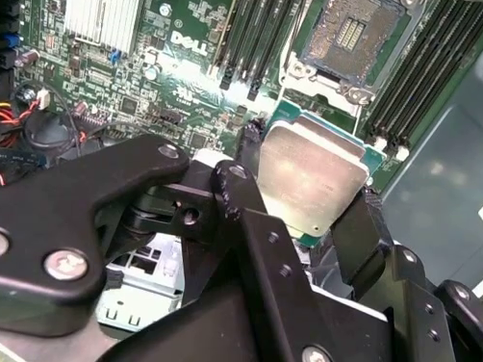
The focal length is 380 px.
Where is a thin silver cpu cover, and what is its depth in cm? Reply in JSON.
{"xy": [310, 178], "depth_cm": 14.5}
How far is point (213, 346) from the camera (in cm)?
6.5
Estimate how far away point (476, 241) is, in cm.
21.5
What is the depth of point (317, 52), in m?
0.266
